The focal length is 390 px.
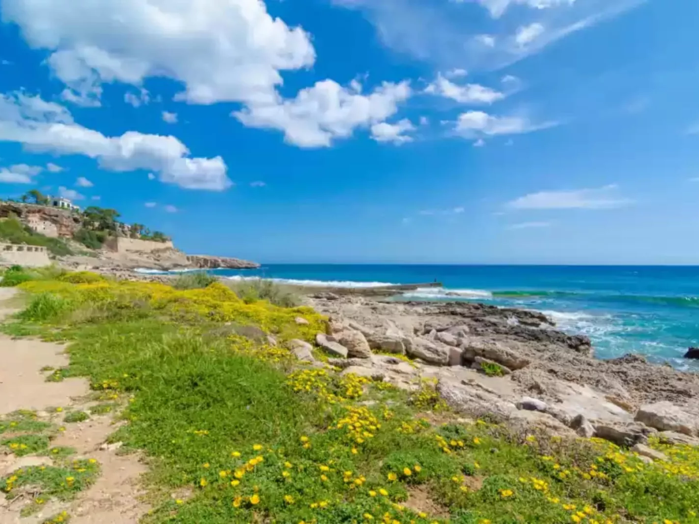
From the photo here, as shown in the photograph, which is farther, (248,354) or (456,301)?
(456,301)

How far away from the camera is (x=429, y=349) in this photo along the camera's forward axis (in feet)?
35.8

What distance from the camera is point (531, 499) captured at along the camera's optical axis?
359cm

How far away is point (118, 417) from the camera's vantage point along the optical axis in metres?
4.99

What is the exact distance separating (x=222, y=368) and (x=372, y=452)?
3.03m

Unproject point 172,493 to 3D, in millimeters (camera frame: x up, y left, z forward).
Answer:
(-2065, 1577, 3532)

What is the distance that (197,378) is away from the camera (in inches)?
230

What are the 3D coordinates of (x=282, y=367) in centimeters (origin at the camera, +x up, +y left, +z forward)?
(-183, 115, 681)

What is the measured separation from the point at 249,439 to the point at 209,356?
102 inches

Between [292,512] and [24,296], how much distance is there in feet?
55.3

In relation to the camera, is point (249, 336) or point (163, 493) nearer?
point (163, 493)

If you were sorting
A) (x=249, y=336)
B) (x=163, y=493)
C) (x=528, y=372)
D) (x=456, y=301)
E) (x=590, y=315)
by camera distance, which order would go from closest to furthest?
(x=163, y=493), (x=249, y=336), (x=528, y=372), (x=590, y=315), (x=456, y=301)

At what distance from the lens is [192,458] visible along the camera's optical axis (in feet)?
13.2

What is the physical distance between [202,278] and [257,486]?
17.8 meters

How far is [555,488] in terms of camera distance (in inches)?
152

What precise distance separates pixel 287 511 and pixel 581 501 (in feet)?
8.95

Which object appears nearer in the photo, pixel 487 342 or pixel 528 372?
pixel 528 372

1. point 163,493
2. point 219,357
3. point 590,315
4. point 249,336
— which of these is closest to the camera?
point 163,493

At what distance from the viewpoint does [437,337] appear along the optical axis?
14.4 m

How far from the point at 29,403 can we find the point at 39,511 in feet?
9.63

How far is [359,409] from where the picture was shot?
204 inches

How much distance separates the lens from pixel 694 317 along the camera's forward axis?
80.4ft

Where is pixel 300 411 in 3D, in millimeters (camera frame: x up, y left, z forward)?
(-1947, 640, 5123)
